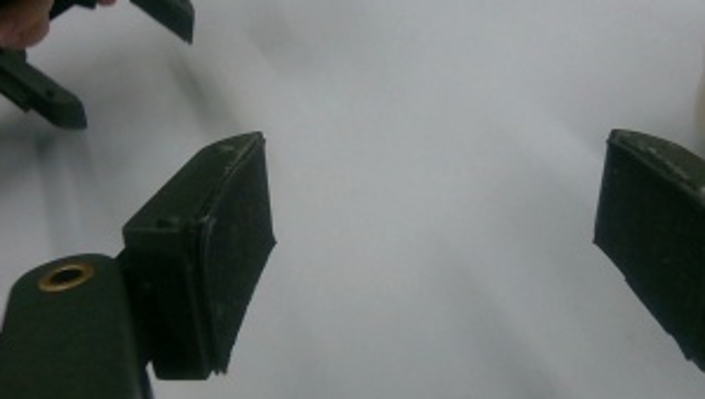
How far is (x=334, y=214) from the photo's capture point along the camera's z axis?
245mm

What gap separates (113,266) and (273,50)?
0.278 m

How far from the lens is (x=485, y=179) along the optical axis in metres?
0.222

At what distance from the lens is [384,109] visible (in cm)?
26.9

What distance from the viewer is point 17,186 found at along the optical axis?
357 millimetres

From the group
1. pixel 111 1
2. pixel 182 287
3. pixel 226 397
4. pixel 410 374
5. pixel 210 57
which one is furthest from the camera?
pixel 210 57

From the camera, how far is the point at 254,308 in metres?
0.234

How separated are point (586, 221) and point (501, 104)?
0.245ft

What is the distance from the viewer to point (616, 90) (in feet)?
0.719

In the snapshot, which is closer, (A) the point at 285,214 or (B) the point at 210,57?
(A) the point at 285,214

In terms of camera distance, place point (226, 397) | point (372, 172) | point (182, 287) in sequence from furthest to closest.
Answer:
point (372, 172), point (226, 397), point (182, 287)

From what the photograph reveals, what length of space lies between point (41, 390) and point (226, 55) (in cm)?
31.9

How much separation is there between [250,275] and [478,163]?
6.18 inches

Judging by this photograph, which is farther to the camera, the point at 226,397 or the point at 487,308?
the point at 226,397

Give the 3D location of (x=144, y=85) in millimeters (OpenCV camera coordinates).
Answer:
(-143, -79, 364)

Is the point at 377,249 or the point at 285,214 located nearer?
the point at 377,249

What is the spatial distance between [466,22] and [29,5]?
0.230 metres

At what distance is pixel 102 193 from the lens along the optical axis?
1.048 feet

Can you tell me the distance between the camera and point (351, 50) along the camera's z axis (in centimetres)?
30.4

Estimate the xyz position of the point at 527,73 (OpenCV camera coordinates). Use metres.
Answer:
(0.087, -0.062, 0.244)

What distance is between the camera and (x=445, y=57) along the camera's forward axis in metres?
0.271

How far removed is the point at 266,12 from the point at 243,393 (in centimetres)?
25.2

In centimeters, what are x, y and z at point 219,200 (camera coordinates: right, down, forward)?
(-2.0, 0.0, 8.0)
